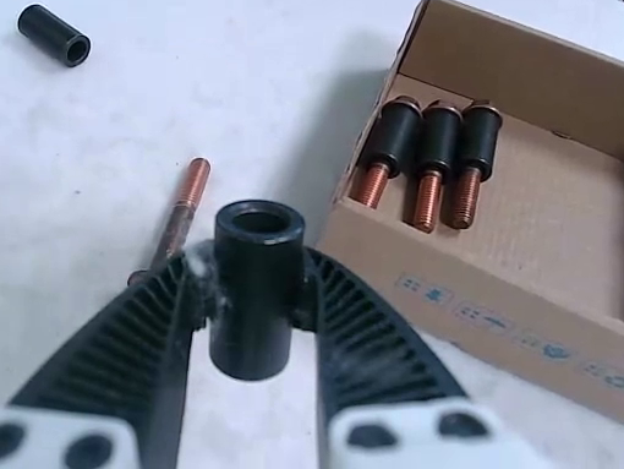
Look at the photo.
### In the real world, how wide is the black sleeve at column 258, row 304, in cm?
1.9

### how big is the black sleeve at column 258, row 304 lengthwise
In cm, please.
4.2

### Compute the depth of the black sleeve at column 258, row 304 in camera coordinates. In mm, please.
121

